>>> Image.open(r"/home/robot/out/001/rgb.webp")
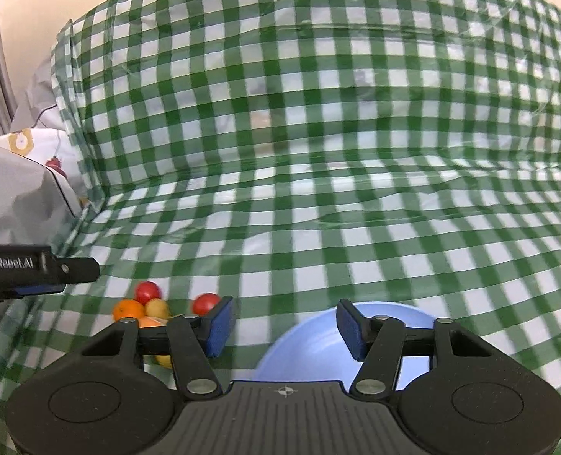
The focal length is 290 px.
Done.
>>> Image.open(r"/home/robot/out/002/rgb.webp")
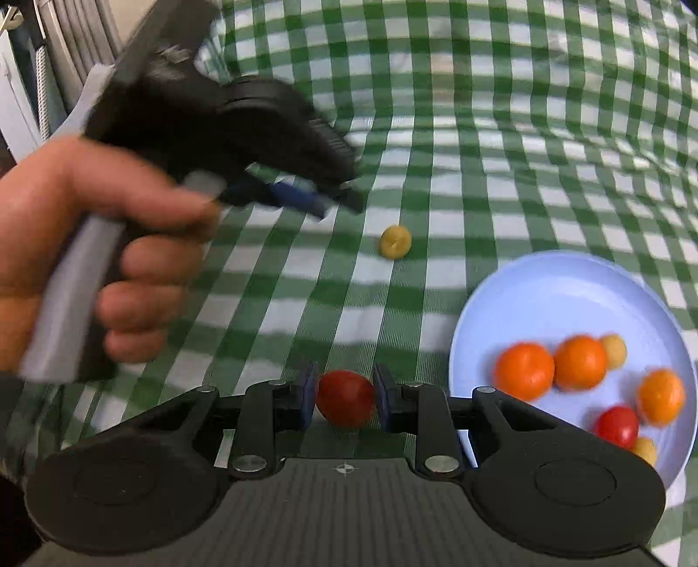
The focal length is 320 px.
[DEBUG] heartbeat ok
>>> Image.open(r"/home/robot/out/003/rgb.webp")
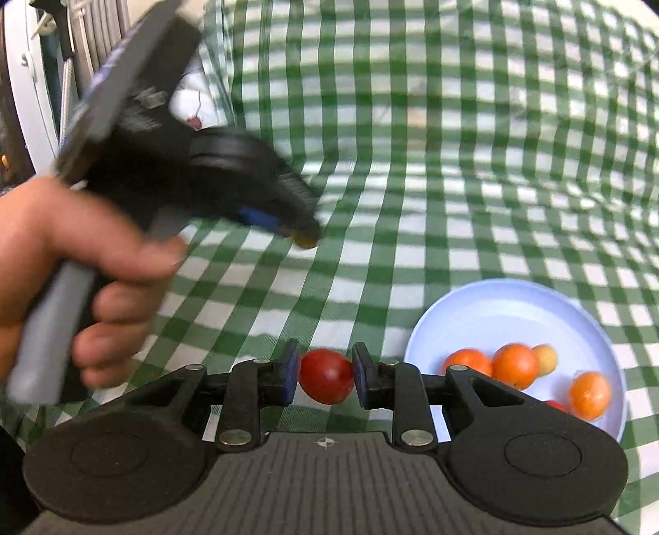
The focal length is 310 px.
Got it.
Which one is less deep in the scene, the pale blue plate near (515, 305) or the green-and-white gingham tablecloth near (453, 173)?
the pale blue plate
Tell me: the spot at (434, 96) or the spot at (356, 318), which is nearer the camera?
the spot at (356, 318)
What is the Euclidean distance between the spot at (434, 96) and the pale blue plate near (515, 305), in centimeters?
about 38.4 centimetres
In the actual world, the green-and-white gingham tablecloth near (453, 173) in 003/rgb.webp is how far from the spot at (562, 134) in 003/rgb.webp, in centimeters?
about 24.3 centimetres
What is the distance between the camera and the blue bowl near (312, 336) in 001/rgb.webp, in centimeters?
about 23.9 centimetres
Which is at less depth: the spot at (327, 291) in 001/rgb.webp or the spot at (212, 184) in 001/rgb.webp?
the spot at (327, 291) in 001/rgb.webp
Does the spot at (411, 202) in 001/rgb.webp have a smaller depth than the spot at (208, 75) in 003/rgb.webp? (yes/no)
yes
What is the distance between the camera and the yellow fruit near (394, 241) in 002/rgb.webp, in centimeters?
about 26.9 centimetres
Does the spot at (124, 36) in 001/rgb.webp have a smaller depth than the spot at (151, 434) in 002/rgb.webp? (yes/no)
no
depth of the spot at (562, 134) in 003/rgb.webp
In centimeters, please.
about 39.2 centimetres
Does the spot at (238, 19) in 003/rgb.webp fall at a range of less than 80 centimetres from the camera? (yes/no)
yes
